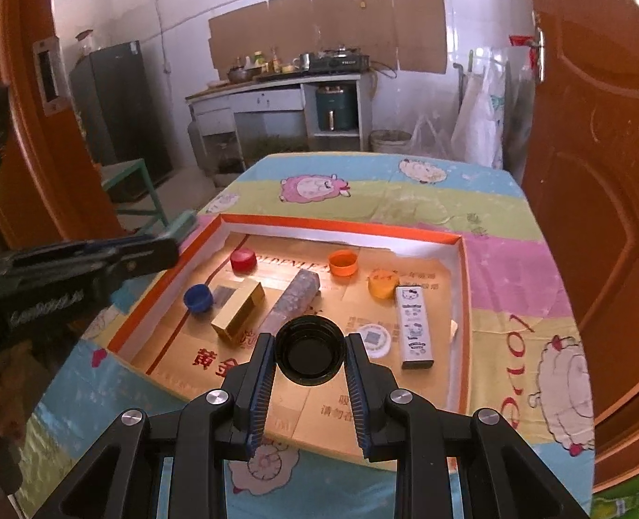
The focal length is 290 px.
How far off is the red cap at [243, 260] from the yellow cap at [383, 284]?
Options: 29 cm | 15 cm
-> 15 cm
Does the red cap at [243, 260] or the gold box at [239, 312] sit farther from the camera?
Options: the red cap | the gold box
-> the red cap
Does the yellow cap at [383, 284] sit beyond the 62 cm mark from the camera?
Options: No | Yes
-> No
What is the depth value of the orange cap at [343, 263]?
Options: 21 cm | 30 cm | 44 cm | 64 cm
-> 30 cm
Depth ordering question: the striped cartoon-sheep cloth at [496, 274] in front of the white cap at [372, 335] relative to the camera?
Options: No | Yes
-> No
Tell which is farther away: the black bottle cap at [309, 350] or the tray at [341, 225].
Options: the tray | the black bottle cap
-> the tray
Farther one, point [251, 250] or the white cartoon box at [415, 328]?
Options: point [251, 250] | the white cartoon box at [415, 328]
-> point [251, 250]
